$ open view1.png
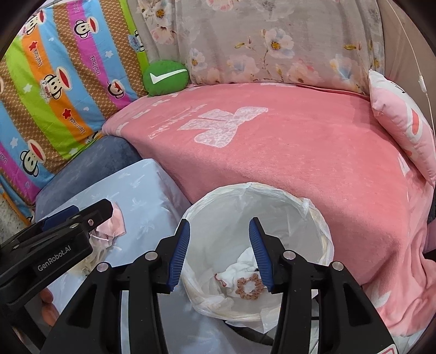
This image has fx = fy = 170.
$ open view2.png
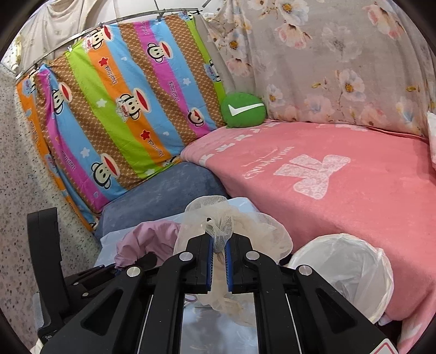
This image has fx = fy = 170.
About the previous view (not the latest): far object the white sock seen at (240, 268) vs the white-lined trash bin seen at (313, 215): the white sock
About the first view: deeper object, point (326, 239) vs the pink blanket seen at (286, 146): the pink blanket seen at (286, 146)
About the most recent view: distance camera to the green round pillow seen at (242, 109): 119 centimeters
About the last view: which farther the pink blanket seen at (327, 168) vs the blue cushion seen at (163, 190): the blue cushion
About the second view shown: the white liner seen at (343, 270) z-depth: 33 centimeters
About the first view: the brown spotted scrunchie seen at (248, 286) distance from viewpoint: 37 centimeters
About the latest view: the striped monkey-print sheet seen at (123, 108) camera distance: 84 centimeters
